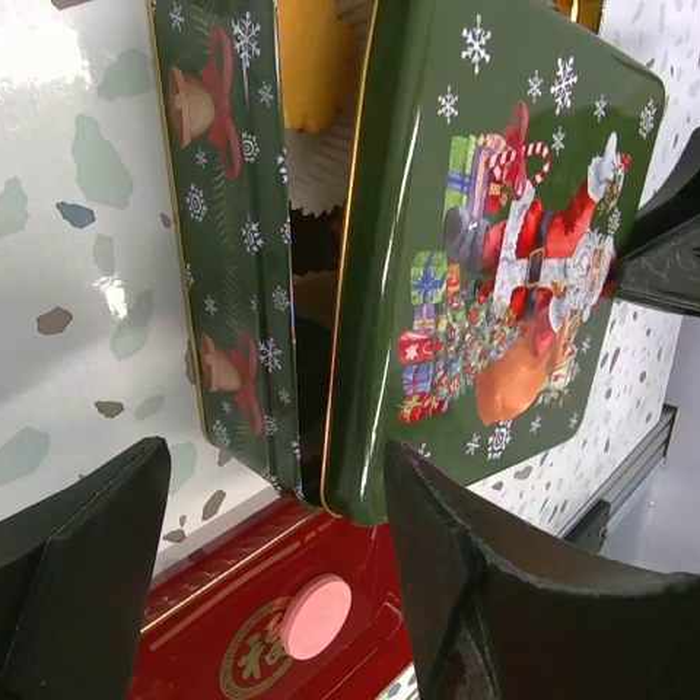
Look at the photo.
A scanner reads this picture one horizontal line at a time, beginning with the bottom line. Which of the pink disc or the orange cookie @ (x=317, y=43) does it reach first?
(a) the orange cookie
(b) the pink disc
(b)

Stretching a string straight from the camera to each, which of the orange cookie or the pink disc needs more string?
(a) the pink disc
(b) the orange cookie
(a)

